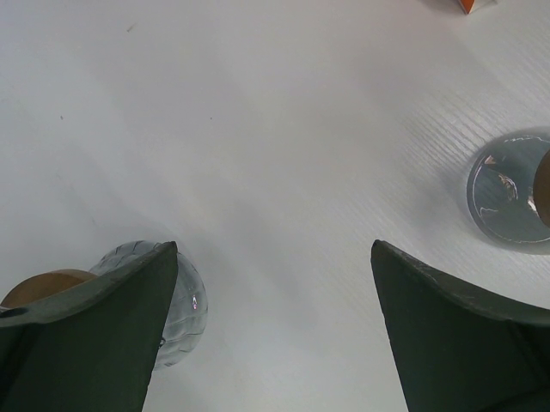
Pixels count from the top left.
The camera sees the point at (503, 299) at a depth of 8 cm.
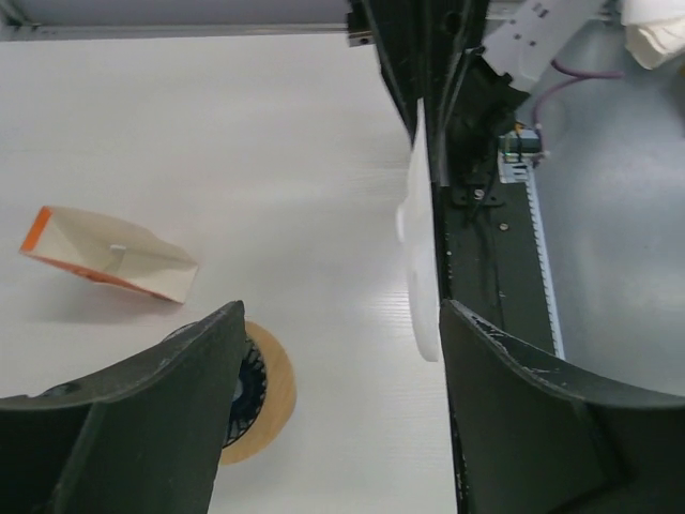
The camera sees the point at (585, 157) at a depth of 60 cm.
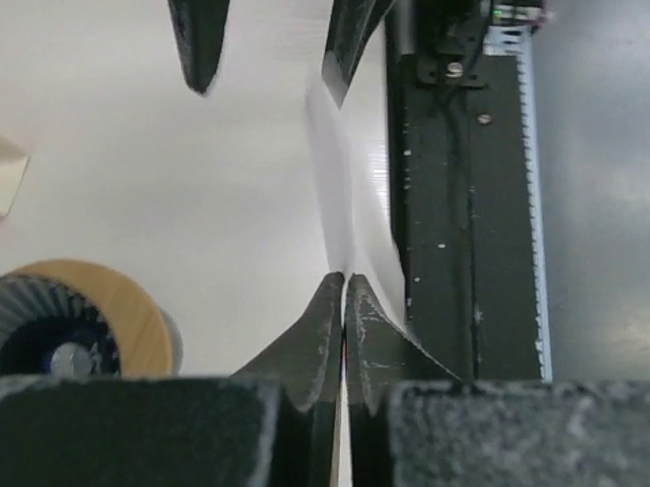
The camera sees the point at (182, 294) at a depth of 45 cm.
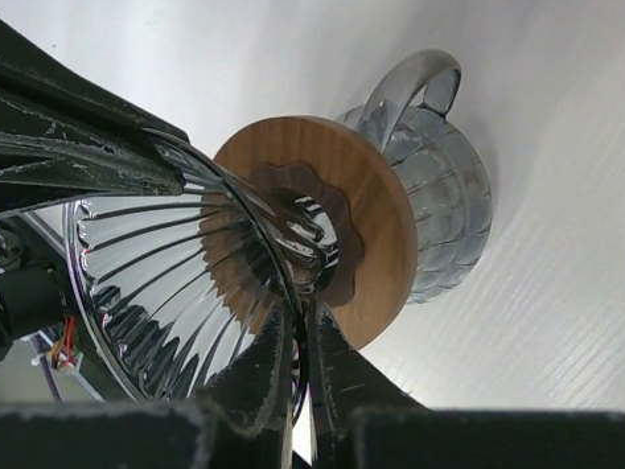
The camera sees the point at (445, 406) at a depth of 31 cm.
